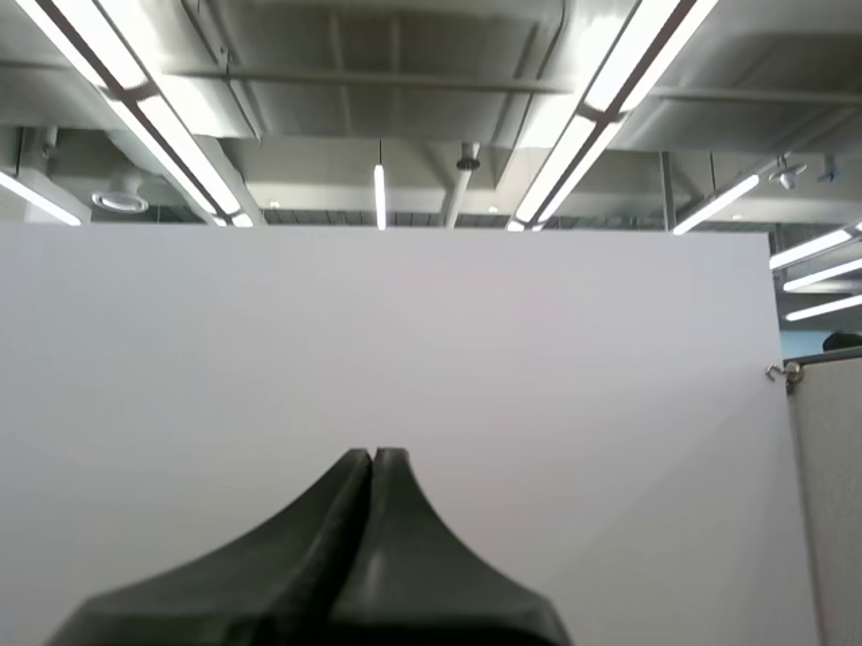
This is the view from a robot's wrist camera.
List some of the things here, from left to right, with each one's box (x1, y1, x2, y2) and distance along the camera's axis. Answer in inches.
white partition panel: [0, 226, 816, 646], 22.2 in
fluorescent ceiling light: [0, 172, 81, 226], 94.6 in
white ceiling speaker: [92, 171, 150, 215], 100.8 in
fluorescent ceiling light: [516, 116, 595, 222], 71.8 in
fluorescent ceiling light: [673, 175, 760, 236], 99.2 in
fluorescent ceiling light: [769, 230, 853, 269], 117.7 in
white ceiling speaker: [769, 157, 807, 191], 95.0 in
fluorescent ceiling light: [784, 260, 862, 292], 129.9 in
gray partition panel: [795, 359, 862, 646], 21.1 in

